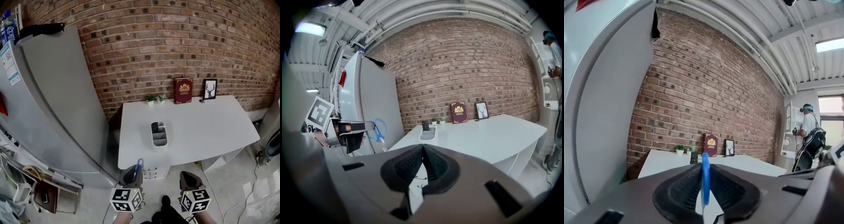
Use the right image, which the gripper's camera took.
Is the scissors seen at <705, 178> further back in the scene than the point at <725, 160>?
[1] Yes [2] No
2
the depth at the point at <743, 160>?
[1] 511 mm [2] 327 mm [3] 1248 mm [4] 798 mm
4
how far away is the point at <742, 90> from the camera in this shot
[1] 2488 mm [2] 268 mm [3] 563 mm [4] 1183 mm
4
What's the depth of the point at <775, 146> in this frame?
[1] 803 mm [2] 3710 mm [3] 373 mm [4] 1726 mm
4
